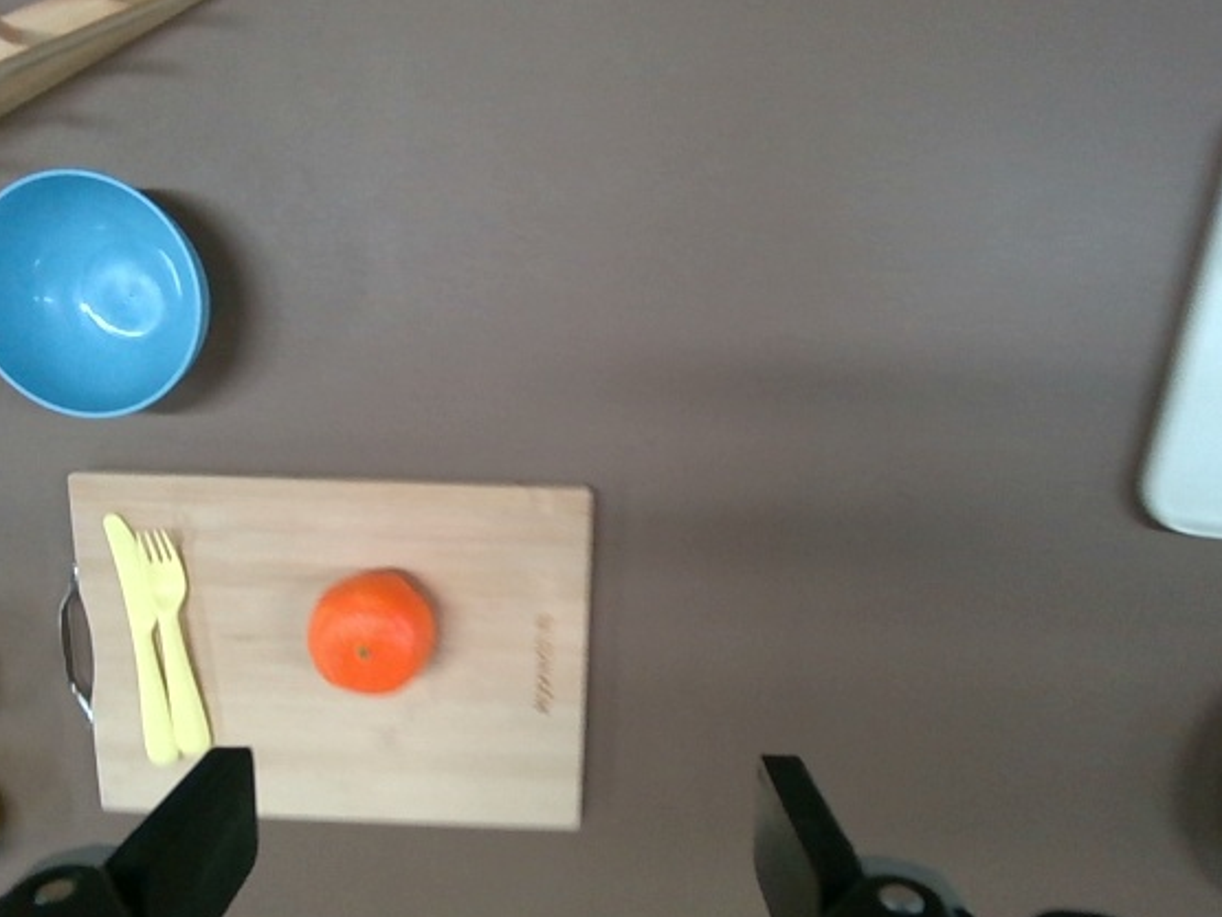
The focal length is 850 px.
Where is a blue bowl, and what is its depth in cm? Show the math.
Position in the image: (82, 278)
Edges: (3, 377), (158, 209)
Size in the image = sqrt((158 - 3)**2 + (377 - 209)**2) = 229 px
Physical size ~ 13.3 cm
Distance from the camera = focal length * physical size / size in the image = 850 * 13.3 / 229 = 49.4 cm
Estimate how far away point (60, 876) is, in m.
0.110
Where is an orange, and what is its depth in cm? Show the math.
Position in the image: (374, 623)
Edges: (308, 632), (434, 632)
Size in the image = 434 - 308 = 126 px
Physical size ~ 7.3 cm
Distance from the camera = focal length * physical size / size in the image = 850 * 7.3 / 126 = 49.2 cm
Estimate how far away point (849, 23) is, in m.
0.488
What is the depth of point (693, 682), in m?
0.575
